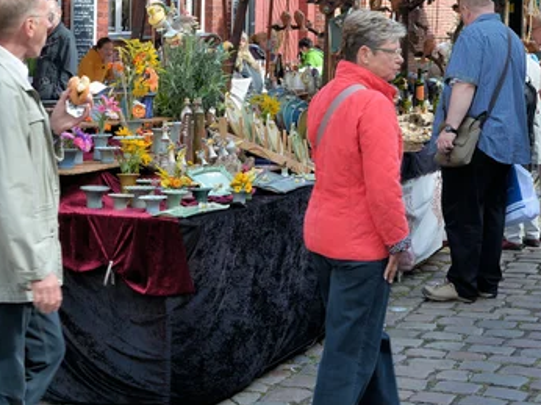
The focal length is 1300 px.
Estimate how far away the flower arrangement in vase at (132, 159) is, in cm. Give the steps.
Endpoints: (125, 129), (128, 187)
Physical size ≈ 28.3 cm
Apparent size = sqrt((128 - 125)^2 + (187 - 129)^2) = 58 px
Depth = focal length * physical size / apparent size = 1300 * 28.3 / 58 = 634.3 cm
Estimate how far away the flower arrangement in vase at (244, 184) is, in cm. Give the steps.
Endpoints: (242, 169), (242, 204)
Physical size ≈ 16.0 cm
Apparent size = 204 - 169 = 35 px
Depth = focal length * physical size / apparent size = 1300 * 16.0 / 35 = 594.3 cm
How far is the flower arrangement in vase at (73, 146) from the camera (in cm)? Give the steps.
Endpoints: (75, 128), (75, 166)
Physical size ≈ 18.0 cm
Apparent size = 166 - 128 = 38 px
Depth = focal length * physical size / apparent size = 1300 * 18.0 / 38 = 615.8 cm
